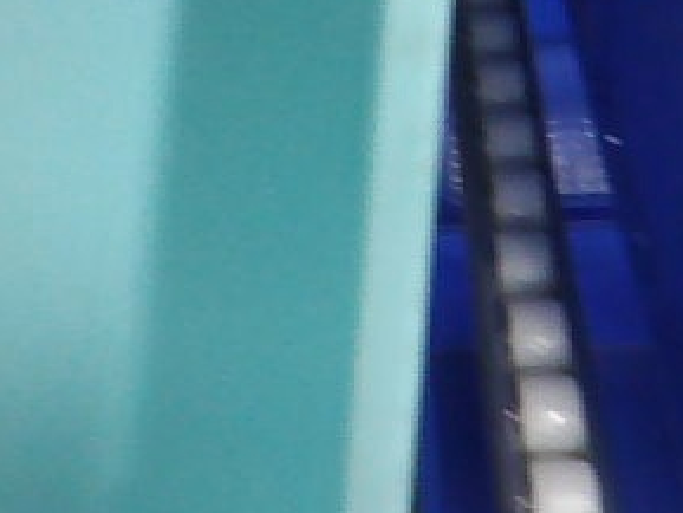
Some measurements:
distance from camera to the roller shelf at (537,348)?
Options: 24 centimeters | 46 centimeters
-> 46 centimeters
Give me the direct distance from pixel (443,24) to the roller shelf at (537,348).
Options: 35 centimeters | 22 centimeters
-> 35 centimeters
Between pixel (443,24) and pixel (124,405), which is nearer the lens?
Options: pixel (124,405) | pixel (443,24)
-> pixel (443,24)
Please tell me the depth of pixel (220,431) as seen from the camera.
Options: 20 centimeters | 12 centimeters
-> 20 centimeters
